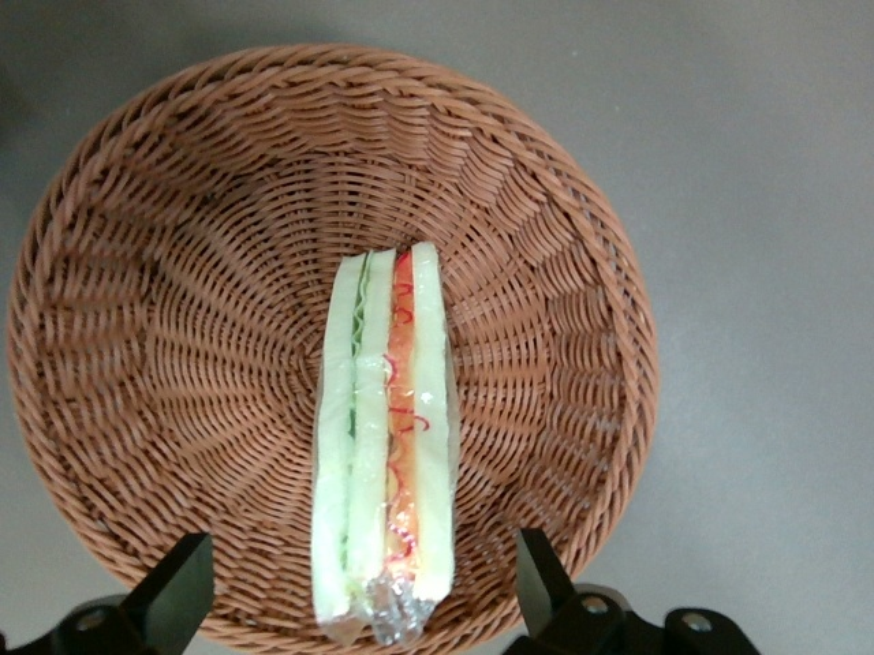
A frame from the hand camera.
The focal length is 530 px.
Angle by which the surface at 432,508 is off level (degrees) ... 48
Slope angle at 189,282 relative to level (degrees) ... 3
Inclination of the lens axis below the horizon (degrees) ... 78
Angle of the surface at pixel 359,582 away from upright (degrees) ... 75
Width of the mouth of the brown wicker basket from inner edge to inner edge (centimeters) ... 27
